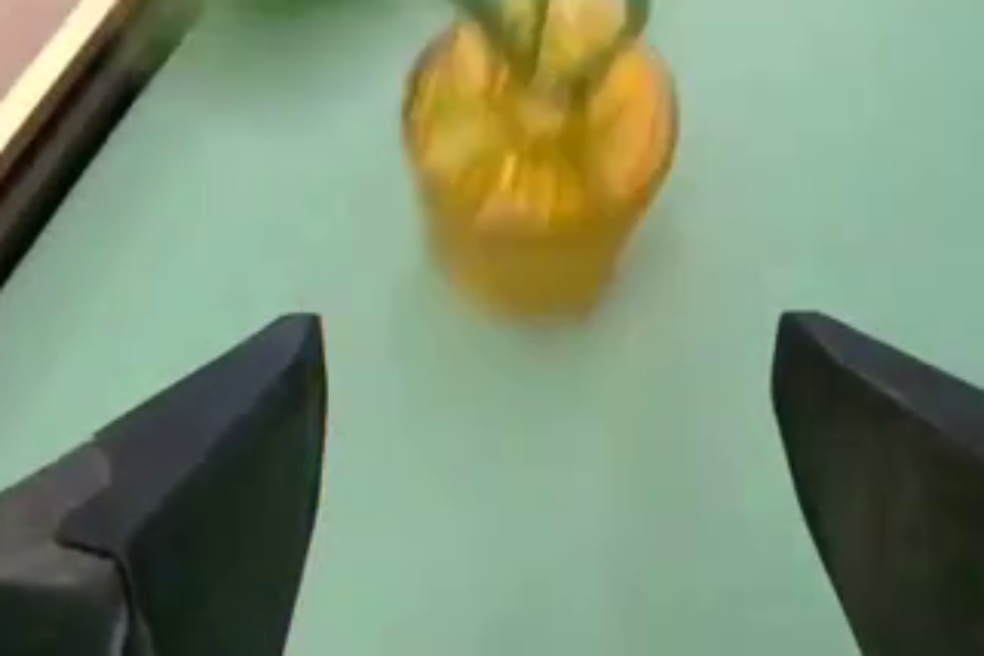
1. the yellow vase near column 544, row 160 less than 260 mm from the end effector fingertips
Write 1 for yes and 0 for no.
1
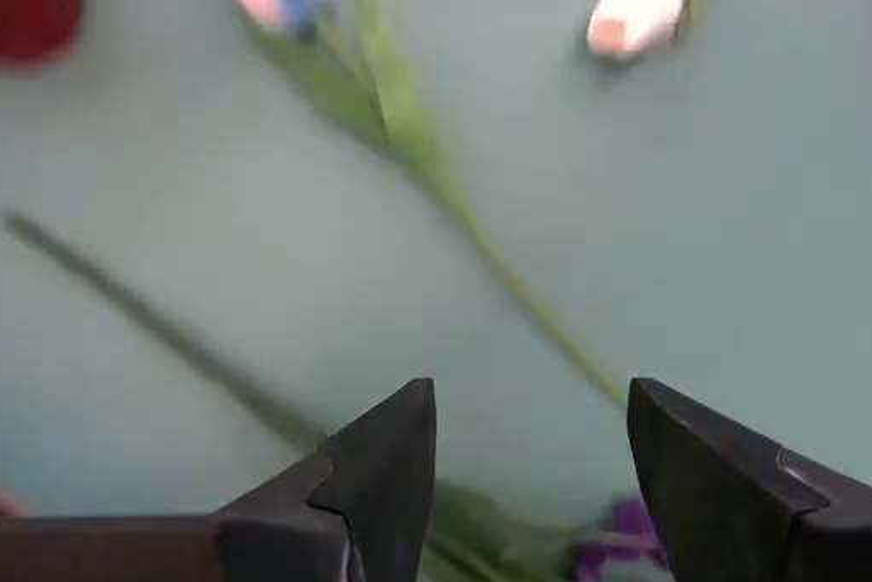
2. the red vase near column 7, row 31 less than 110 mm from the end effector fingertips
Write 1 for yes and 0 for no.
0
